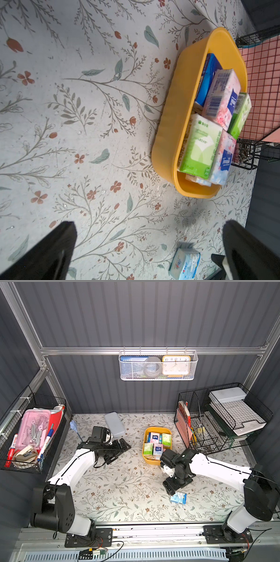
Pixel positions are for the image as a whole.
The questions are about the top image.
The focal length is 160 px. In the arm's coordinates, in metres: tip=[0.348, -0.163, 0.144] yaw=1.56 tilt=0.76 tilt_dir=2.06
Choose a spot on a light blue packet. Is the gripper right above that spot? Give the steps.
Light blue packet: at (185, 264)
Going straight down, the gripper lands at: (79, 172)
Gap right in the image ≈ 0.189 m
Gap up in the image ≈ -0.217 m
Image right, in the arm's axes = (cos(yaw), sin(yaw)) = (cos(1.56), sin(1.56)) = (0.011, 1.000)
Image up, in the arm's axes = (-sin(yaw), cos(yaw)) = (-1.000, 0.011)
Move = gap right × image right + gap up × image up = 0.189 × (0.011, 1.000) + (-0.217) × (-1.000, 0.011) = (0.219, 0.187) m
Goal = tip + move = (0.348, -0.163) + (0.219, 0.187) = (0.567, 0.024) m
Distance to move = √(0.219² + 0.187²) = 0.288 m
Lined up (within 0.02 m)? 0.288 ≥ 0.02, so no
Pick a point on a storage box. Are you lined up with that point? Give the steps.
Storage box: at (168, 126)
Going straight down, the gripper lands at: (79, 172)
Gap right in the image ≈ 0.118 m
Gap up in the image ≈ 0.051 m
Image right, in the arm's axes = (cos(yaw), sin(yaw)) = (cos(1.56), sin(1.56)) = (0.011, 1.000)
Image up, in the arm's axes = (-sin(yaw), cos(yaw)) = (-1.000, 0.011)
Move = gap right × image right + gap up × image up = 0.118 × (0.011, 1.000) + 0.051 × (-1.000, 0.011) = (-0.050, 0.119) m
Goal = tip + move = (0.348, -0.163) + (-0.050, 0.119) = (0.298, -0.044) m
Distance to move = √((-0.050)² + 0.119²) = 0.129 m
Lined up (within 0.02 m)? 0.129 ≥ 0.02, so no
